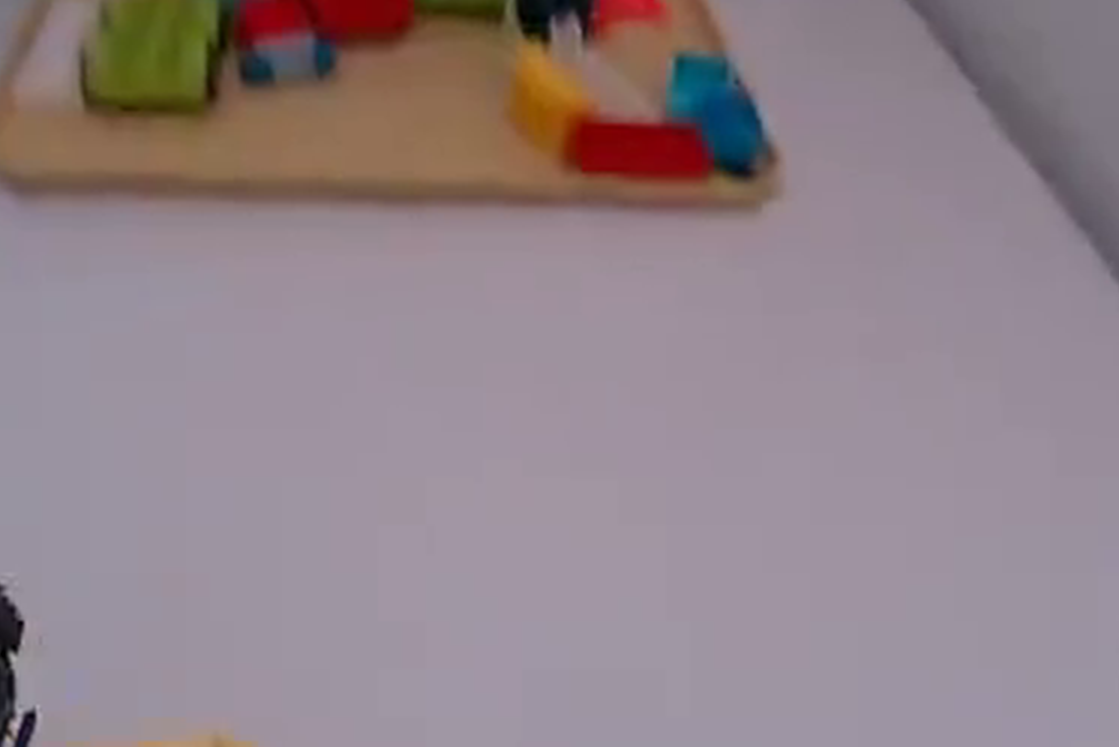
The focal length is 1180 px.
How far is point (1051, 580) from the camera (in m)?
0.411
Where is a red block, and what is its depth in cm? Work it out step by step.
Pixel: (607, 145)
Edges: (568, 145), (709, 152)
Size in pixels = √((709 − 568)² + (152 − 145)²) = 141 px
Real size ≈ 6.8 cm
Depth = focal length × real size ÷ size in pixels = 1180 × 6.8 ÷ 141 = 56.9 cm
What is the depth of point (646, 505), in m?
0.414
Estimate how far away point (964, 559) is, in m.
0.413
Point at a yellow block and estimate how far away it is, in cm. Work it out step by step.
Pixel: (547, 97)
Edges: (519, 126), (567, 69)
Size in pixels = √((567 − 519)² + (126 − 69)²) = 75 px
Real size ≈ 3.7 cm
Depth = focal length × real size ÷ size in pixels = 1180 × 3.7 ÷ 75 = 58.2 cm
